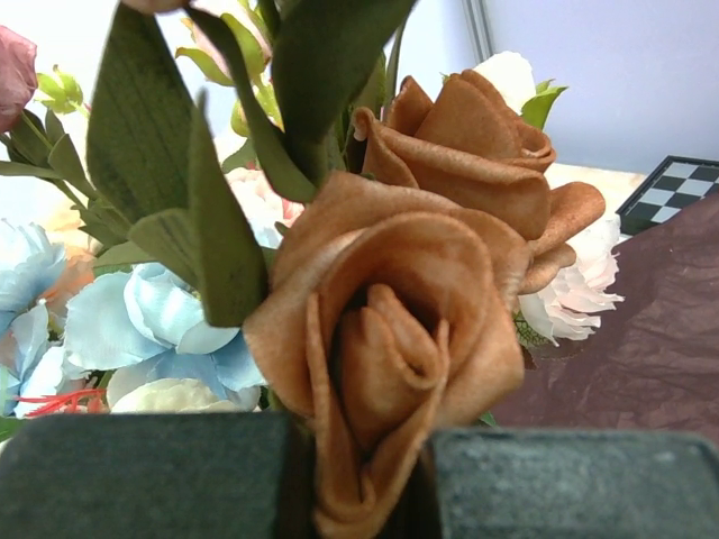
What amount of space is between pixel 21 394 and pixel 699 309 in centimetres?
65.4

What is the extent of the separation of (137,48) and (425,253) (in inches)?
2.12

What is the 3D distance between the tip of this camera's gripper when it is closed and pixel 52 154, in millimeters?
179

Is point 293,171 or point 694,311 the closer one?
point 293,171

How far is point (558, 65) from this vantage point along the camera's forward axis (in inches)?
33.90

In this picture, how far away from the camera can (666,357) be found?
54.1 cm

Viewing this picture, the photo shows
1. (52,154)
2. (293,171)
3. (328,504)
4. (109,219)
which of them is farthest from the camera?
(109,219)

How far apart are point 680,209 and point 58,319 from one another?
2.425 feet

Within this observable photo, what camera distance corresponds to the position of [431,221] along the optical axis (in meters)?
0.074

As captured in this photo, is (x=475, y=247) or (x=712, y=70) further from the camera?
(x=712, y=70)

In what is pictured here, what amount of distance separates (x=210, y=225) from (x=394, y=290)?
1.22 inches

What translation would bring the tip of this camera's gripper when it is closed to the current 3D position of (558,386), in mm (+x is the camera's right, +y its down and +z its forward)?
(234, 120, 420)

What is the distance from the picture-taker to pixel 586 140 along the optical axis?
913 mm

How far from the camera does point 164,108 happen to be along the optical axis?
0.078 metres

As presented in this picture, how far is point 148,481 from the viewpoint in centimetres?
3.4

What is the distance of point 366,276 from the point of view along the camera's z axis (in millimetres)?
79

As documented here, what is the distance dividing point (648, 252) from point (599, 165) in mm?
313

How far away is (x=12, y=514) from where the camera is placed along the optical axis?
30 millimetres

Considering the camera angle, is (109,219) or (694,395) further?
(694,395)

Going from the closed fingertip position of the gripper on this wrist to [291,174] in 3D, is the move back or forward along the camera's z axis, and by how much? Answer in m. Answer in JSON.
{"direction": "back", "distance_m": 0.053}

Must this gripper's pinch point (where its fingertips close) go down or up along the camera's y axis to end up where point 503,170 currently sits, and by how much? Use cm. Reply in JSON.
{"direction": "up", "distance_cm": 3.7}

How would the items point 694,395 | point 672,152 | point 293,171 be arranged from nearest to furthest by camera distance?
point 293,171 → point 694,395 → point 672,152

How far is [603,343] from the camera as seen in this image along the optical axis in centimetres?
58.6

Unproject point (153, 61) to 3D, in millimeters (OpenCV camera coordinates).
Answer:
(-32, -32, 75)

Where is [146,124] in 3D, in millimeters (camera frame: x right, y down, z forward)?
(-34, -23, 78)

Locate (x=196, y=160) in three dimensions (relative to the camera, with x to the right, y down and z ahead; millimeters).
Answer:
(-25, -17, 75)
